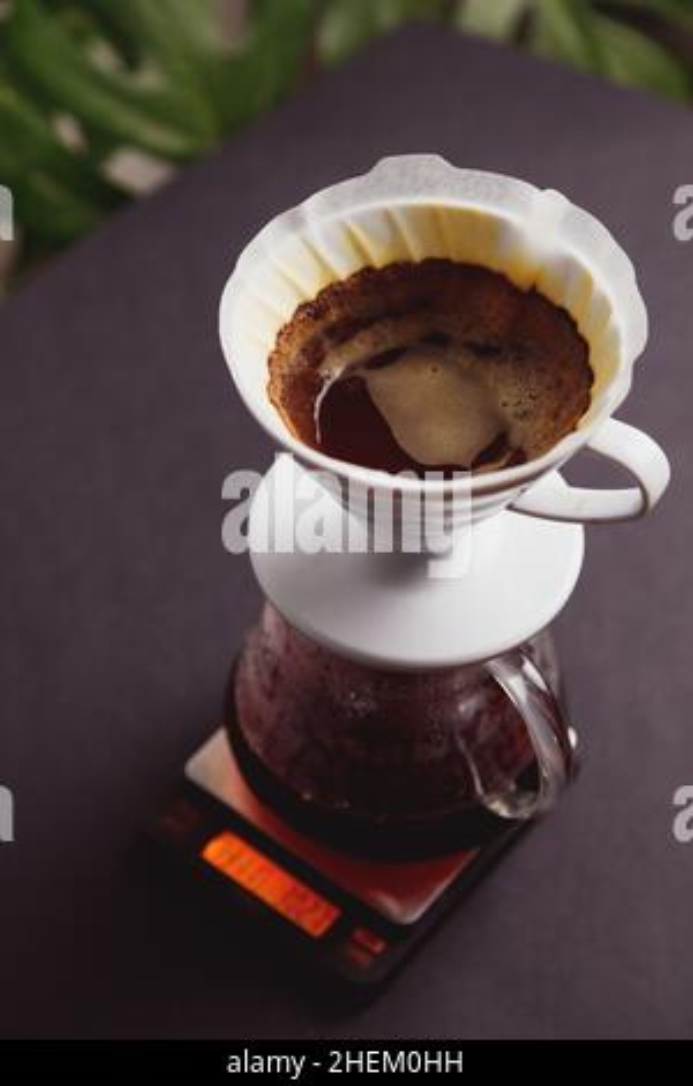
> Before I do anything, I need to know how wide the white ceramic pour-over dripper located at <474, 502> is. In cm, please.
My estimate is 10.2 cm.
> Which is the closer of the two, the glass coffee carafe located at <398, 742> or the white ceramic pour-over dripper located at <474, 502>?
The white ceramic pour-over dripper, by the look of it.
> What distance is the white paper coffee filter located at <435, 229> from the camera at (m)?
Its depth is about 0.704 m.
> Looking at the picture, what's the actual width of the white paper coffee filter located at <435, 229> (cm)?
I'd put it at 10.9 cm.
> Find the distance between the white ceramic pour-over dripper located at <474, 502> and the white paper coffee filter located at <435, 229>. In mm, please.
My estimate is 92 mm.
